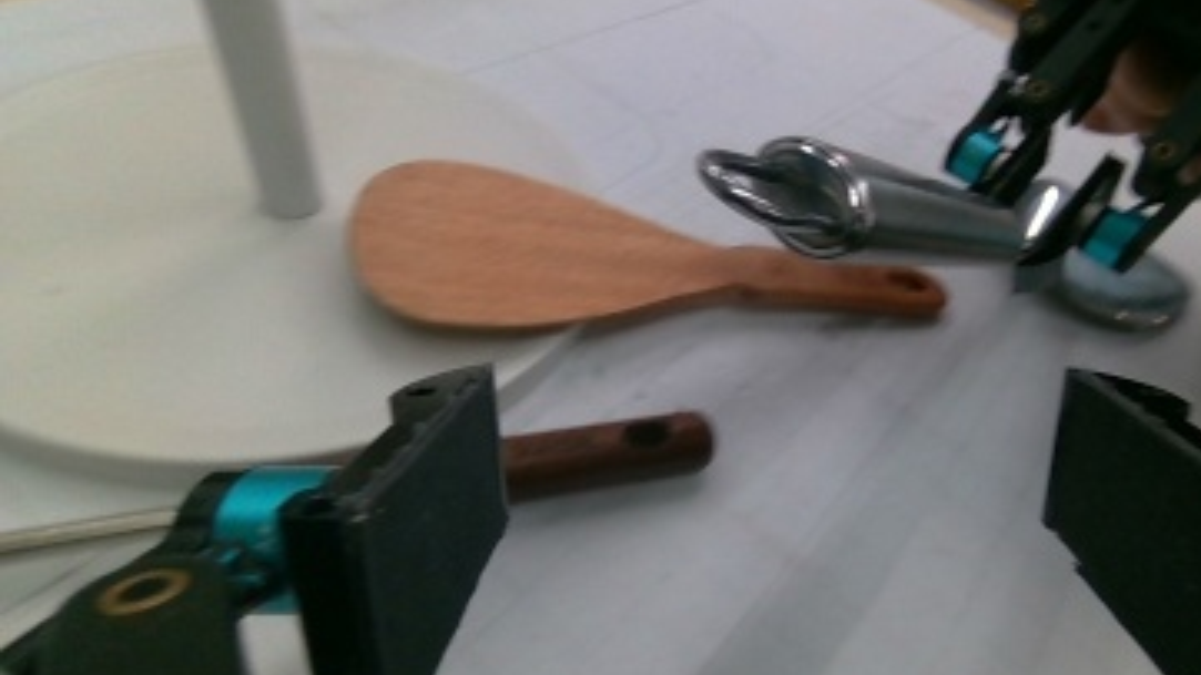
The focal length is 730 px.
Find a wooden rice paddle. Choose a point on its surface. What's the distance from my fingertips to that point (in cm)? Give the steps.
Where the fingertips would meet: pixel (767, 419), depth ≈ 11.4 cm
Wooden rice paddle: pixel (533, 247), depth ≈ 24.0 cm
Forward = object depth − fingertip depth = 24.0 − 11.4 = 12.6 cm
Right of the fingertips ≈ -6.7 cm
Down from the fingertips ≈ -4.9 cm
Distance = √(forward² + right² + down²) = √(12.6² + (-6.7)² + (-4.9)²) = 15.1 cm
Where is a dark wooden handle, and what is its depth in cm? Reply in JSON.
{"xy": [607, 450], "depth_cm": 20.1}
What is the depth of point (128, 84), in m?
0.26
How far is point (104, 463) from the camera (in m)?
0.17
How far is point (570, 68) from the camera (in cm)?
36.1
